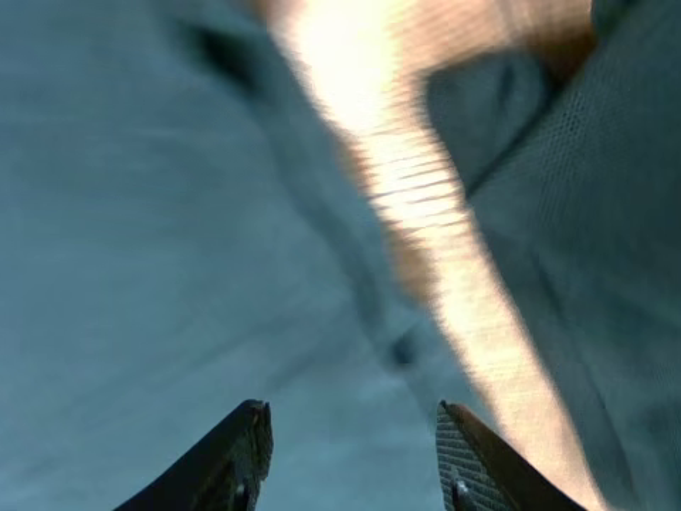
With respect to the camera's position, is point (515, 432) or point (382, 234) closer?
point (382, 234)

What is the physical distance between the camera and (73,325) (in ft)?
0.617

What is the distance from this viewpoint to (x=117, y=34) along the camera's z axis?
12.8 centimetres

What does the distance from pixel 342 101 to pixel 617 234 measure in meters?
0.073

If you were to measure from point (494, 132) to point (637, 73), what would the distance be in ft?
0.089

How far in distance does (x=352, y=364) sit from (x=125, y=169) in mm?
98

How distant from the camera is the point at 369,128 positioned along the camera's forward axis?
12.2 cm

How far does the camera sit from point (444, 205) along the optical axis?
12.6 centimetres

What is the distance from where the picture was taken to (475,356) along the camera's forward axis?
14.6 centimetres

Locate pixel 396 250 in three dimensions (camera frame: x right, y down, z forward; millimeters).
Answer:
(17, -1, 136)

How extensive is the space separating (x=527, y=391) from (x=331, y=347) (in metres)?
0.066

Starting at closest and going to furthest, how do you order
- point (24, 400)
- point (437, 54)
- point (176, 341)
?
point (437, 54), point (176, 341), point (24, 400)

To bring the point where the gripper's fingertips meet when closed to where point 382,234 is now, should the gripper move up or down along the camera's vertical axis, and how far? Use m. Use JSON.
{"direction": "up", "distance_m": 0.041}

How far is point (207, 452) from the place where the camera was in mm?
70

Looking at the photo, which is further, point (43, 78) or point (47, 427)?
point (47, 427)

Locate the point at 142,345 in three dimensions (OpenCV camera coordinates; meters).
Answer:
(-0.078, 0.035, 0.183)

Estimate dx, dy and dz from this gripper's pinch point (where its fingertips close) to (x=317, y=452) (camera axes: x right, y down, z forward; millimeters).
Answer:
(-12, 45, 91)

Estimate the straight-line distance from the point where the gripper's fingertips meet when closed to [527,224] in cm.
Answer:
5.5

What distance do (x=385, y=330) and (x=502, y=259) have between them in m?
0.045

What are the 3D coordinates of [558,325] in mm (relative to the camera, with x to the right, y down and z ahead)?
(61, 20, 126)

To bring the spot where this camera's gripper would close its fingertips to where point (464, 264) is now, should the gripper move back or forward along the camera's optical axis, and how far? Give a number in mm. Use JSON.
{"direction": "forward", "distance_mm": 38}

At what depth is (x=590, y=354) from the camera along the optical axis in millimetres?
125

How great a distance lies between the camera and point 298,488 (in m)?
0.200

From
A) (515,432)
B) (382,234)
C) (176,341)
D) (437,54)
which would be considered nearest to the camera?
(437,54)

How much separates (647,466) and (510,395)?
0.042 meters

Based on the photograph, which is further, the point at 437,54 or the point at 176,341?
the point at 176,341

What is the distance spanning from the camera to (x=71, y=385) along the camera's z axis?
0.678ft
